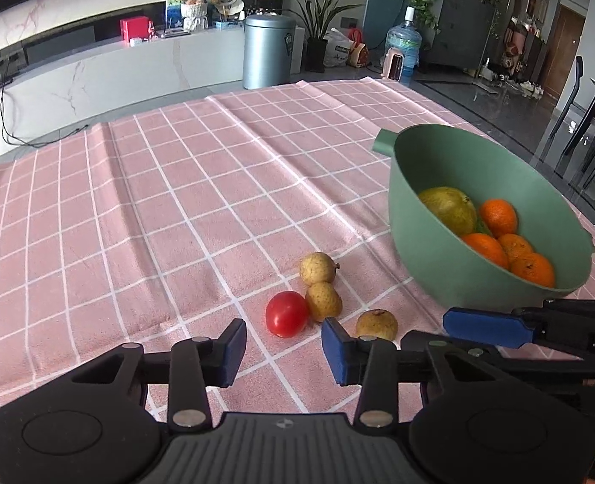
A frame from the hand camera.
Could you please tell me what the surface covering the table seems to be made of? It seems to be made of fabric.
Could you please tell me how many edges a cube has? Twelve edges
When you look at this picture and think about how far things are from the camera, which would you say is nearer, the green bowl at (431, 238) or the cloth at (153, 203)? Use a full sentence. Of the green bowl at (431, 238) and the cloth at (153, 203), the one in front from the camera's view is the green bowl.
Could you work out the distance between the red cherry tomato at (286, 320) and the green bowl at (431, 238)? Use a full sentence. In the real scene, the red cherry tomato at (286, 320) and the green bowl at (431, 238) are separated by 10.0 centimetres, point to point.
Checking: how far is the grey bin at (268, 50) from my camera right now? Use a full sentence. The distance between the lens and the grey bin at (268, 50) is 132.6 centimetres.
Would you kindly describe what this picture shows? A black gripper with blue-tipped fingers reaches toward a small red tomato and three round brownish fruits on a pink checked cloth, beside a green bowl holding fruit, with a room in the background.
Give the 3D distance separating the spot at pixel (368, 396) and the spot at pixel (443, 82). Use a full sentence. The straight-line distance between the spot at pixel (368, 396) and the spot at pixel (443, 82) is 296.3 centimetres.
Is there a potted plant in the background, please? Yes, there is a potted plant in the background.
